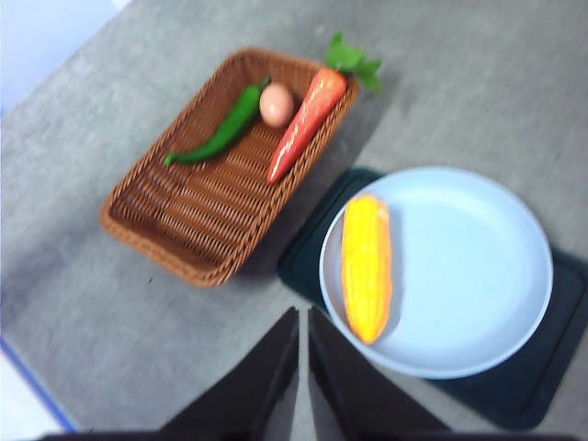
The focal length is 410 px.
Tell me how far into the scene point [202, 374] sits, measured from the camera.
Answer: Roughly 0.405m from the viewpoint.
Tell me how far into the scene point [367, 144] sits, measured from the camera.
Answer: Roughly 0.493m from the viewpoint.
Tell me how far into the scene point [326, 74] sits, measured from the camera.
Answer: Roughly 0.449m from the viewpoint.
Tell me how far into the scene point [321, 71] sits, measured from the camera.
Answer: Roughly 0.457m from the viewpoint.
